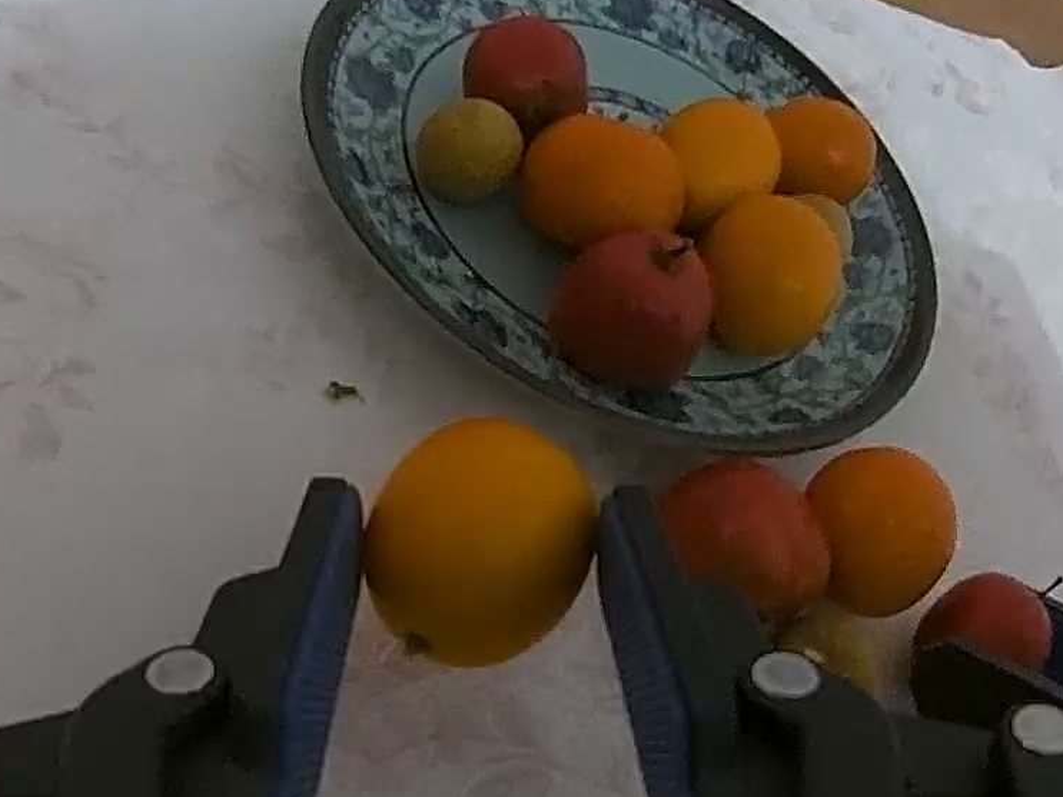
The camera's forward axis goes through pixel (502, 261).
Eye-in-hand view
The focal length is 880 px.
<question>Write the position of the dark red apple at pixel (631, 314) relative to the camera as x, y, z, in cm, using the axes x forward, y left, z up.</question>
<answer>(16.3, -3.0, -0.6)</answer>
